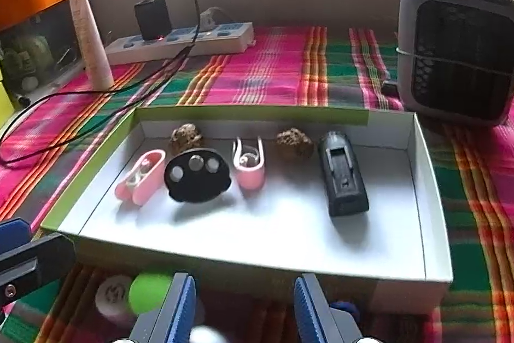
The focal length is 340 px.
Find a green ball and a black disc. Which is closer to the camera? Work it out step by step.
Green ball: pixel (150, 291), depth ≈ 15.8 cm
Black disc: pixel (198, 174), depth ≈ 23.4 cm
Comparison: 15.8 < 23.4
Closer to the camera: green ball
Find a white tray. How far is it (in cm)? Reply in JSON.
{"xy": [272, 269], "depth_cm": 15.1}
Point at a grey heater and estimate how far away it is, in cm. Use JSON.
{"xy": [460, 51], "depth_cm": 21.5}
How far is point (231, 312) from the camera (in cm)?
17.6
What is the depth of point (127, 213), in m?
0.241
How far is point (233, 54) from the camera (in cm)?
43.7
